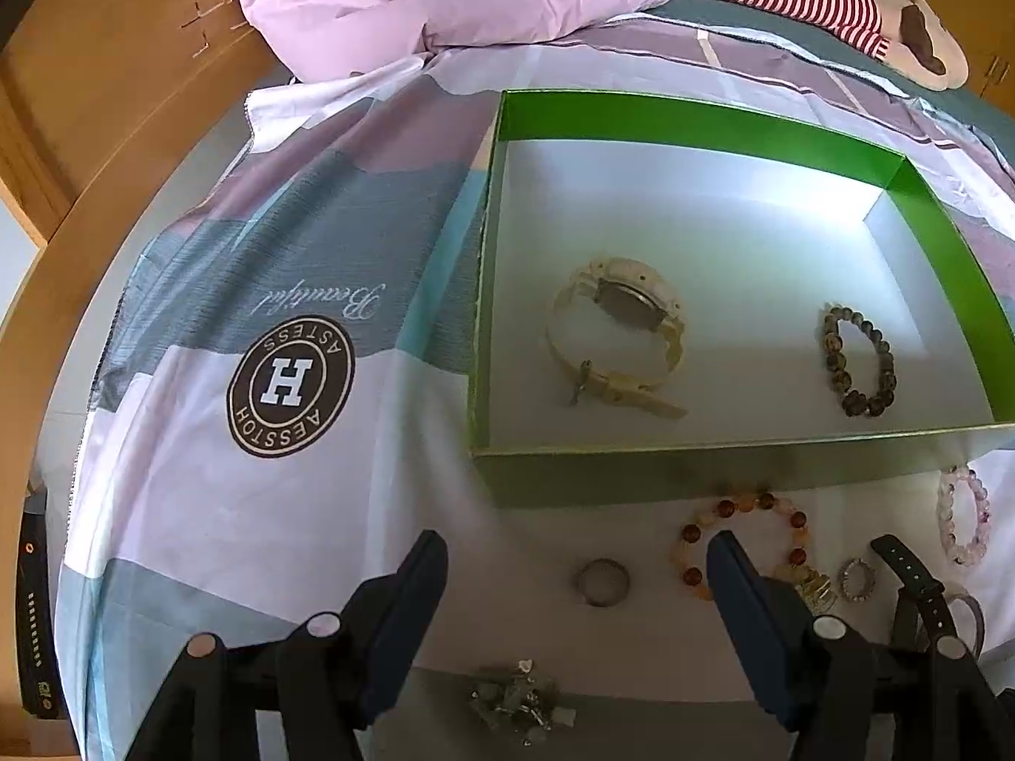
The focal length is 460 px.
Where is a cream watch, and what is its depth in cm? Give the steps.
Pixel: (630, 291)
Opposite edges: (614, 258), (617, 404)
Size in pixels = sqrt((617 - 614)**2 + (404 - 258)**2) = 146 px
True size ~ 6.5 cm
Depth = focal length * true size / size in pixels = 460 * 6.5 / 146 = 20.5 cm
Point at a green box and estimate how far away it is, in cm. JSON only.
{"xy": [539, 474], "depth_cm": 13.7}
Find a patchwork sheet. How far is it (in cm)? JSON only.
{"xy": [346, 217], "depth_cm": 24.5}
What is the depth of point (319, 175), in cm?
23.6
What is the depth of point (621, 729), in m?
0.150
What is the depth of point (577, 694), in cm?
15.5
